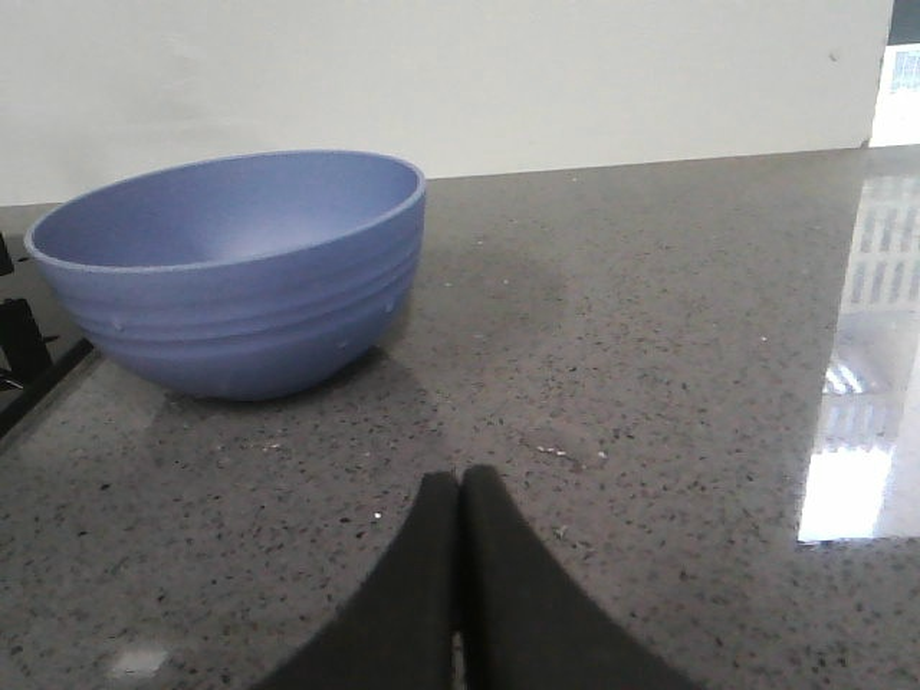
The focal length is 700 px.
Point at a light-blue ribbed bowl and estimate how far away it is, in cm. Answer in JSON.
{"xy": [239, 273], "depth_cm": 21.5}
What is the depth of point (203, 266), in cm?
21.2
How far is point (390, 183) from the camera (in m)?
0.317
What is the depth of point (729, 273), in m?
0.359
